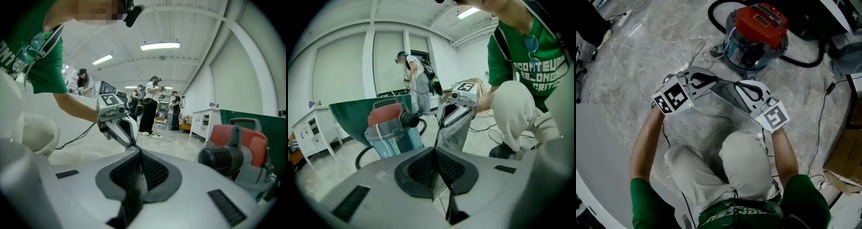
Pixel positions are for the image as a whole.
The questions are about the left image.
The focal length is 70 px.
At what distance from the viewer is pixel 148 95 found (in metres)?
1.49

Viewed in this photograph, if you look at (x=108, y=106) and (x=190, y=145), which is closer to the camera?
(x=108, y=106)

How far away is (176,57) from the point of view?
220.0 centimetres

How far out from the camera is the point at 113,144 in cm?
85.1

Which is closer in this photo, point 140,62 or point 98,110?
point 98,110

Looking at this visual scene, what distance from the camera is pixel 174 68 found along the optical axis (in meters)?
2.87

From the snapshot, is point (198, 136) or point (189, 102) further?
point (189, 102)

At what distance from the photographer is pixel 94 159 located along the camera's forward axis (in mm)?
471

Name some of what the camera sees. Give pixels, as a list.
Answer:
- vacuum cleaner (234, 151)

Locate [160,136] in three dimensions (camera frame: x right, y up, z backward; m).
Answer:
(0.421, -0.526, -1.627)

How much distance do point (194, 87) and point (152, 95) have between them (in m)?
2.98

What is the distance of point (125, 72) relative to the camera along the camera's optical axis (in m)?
3.69

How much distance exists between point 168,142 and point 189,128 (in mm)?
1614

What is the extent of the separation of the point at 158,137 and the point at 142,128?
1.418 ft

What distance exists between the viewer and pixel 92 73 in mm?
3802

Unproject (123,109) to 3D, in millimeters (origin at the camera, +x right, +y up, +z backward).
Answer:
(-64, 15, -226)

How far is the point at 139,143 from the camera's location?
3.401 ft

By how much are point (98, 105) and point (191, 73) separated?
14.056 ft
